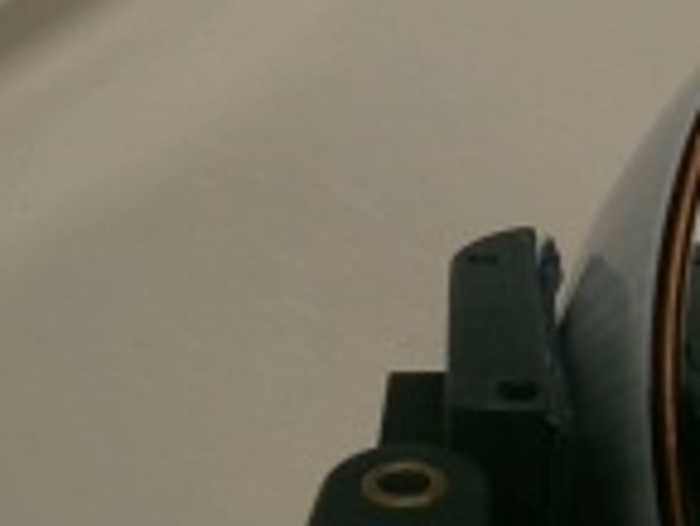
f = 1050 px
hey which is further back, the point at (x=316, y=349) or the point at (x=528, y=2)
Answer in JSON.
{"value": "point at (x=528, y=2)"}

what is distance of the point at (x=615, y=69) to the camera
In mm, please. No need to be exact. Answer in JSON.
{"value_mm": 206}

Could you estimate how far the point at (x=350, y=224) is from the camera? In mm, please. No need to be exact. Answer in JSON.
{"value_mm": 184}

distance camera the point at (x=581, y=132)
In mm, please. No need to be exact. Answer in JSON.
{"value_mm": 198}

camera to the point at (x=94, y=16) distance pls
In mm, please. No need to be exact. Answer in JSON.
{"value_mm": 192}

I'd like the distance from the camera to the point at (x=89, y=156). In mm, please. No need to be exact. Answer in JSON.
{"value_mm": 182}

